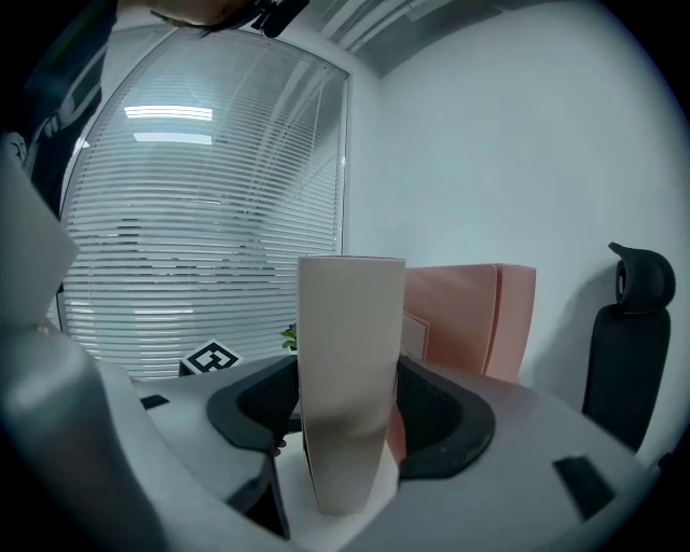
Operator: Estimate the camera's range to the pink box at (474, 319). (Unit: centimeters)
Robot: 9.8
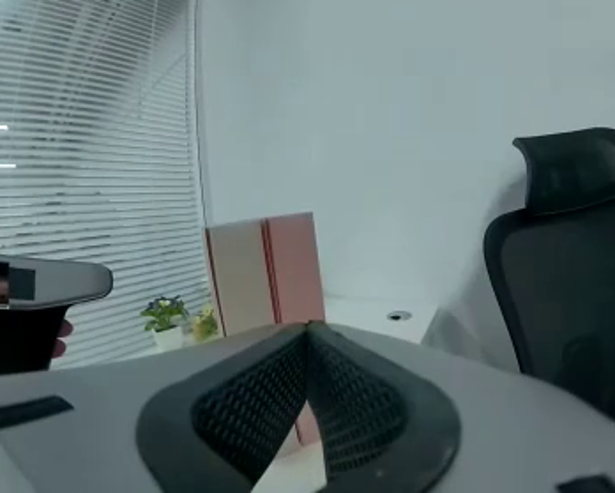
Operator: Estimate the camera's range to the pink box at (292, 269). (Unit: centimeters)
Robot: 32.4
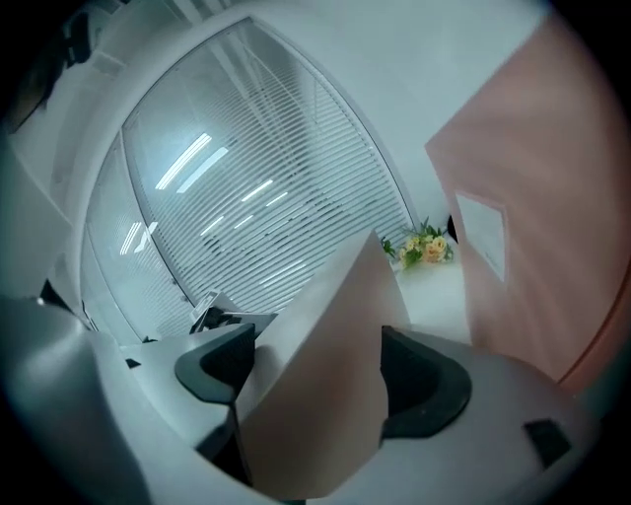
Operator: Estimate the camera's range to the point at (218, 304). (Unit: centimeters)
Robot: 19.9
